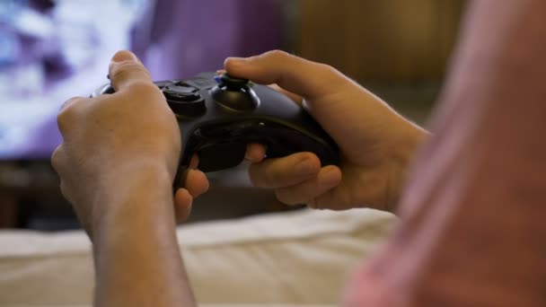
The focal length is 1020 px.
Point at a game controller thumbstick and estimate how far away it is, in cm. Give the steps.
Pixel: (234, 93)
Endpoints: (215, 86), (258, 104)
Apparent size = √((258 - 215)² + (104 - 86)²) = 47 px
True size ≈ 2.5 cm
Depth = focal length × true size / apparent size = 1020 × 2.5 / 47 = 54.3 cm
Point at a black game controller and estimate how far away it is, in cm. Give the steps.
Pixel: (237, 121)
Endpoints: (92, 94), (336, 144)
Apparent size = √((336 - 92)² + (144 - 94)²) = 249 px
True size ≈ 13.4 cm
Depth = focal length × true size / apparent size = 1020 × 13.4 / 249 = 54.9 cm
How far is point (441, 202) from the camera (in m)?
0.336
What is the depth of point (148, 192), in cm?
44.2
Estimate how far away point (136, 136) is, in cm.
46.5
